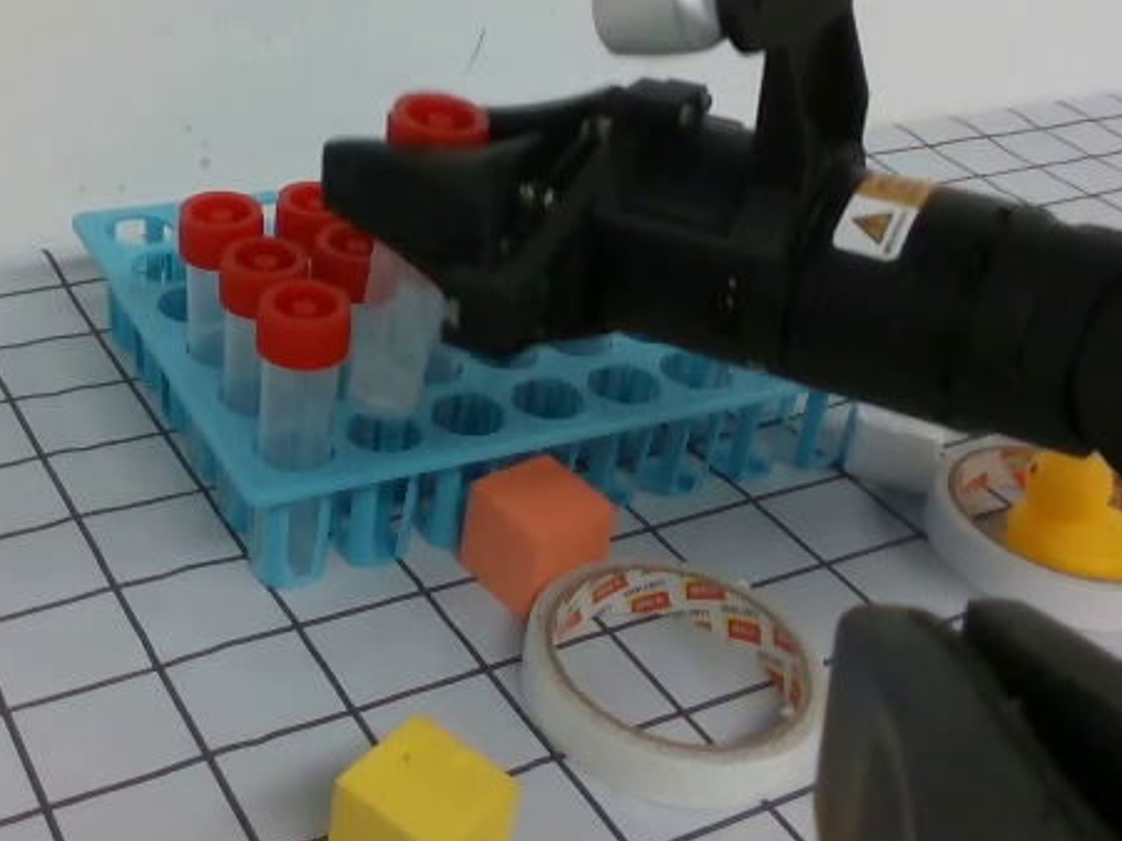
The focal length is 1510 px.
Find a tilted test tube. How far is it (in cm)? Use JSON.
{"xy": [401, 327], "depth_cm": 46.9}
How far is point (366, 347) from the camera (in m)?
0.477
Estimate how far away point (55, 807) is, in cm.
41.6
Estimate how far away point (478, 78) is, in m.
0.764
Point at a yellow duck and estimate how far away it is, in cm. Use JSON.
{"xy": [1088, 513], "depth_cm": 53.0}
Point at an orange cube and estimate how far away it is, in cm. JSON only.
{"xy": [538, 533], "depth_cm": 48.8}
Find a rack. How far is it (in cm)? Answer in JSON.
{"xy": [294, 518], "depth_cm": 48.8}
